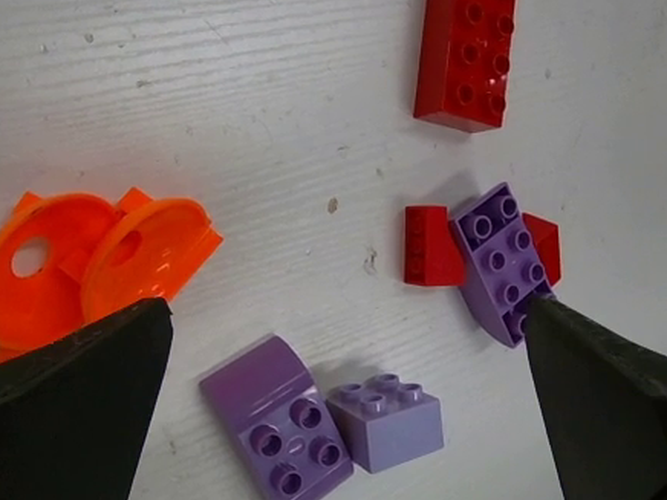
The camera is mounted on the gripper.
The physical width of the purple brick at column 265, row 398 comes out to 1.3 inches.
Comparing how far the purple brick at column 265, row 398 and the red lego at column 470, row 26 are from the camera, the nearer is the purple brick.
Measured end to end, the purple brick at column 265, row 398 is approximately 2.3 inches.
